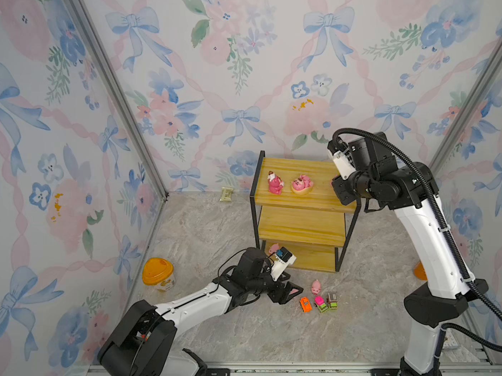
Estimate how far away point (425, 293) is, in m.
0.521
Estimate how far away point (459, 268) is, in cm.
45.9
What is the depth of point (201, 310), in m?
0.532
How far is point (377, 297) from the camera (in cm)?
91.7
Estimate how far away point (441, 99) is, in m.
0.920
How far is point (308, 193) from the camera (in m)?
0.748
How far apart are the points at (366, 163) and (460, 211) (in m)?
0.706
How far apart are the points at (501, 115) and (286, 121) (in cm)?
66.7
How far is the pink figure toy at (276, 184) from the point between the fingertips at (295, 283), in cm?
31.8
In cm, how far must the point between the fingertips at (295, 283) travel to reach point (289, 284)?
9.3
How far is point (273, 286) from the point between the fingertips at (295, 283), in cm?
10.7
